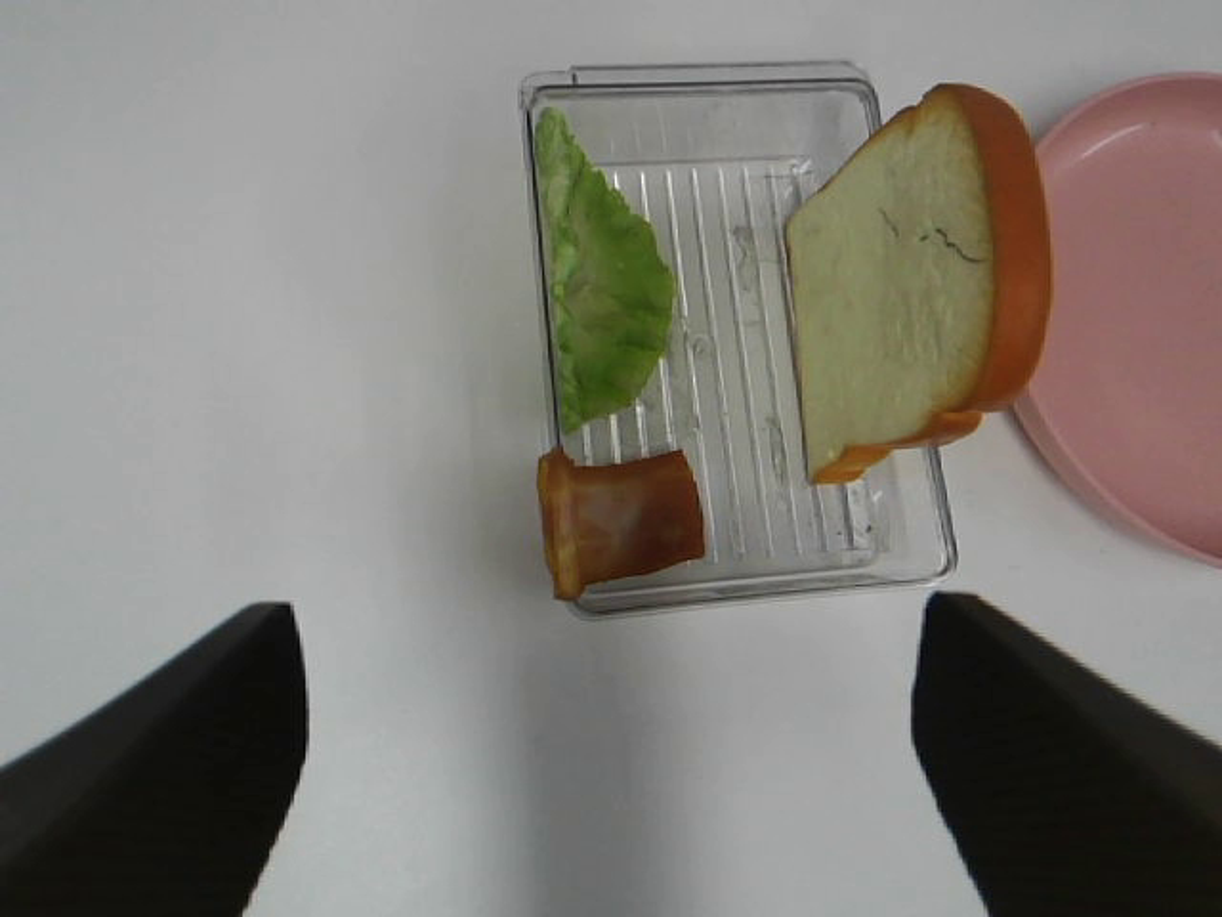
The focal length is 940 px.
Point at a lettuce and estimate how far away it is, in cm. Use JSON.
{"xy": [608, 277], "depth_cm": 37.2}
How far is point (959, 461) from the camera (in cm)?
38.2
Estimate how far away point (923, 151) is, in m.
0.284
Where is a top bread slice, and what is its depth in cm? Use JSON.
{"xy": [919, 249], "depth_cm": 28.5}
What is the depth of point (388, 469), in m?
0.348
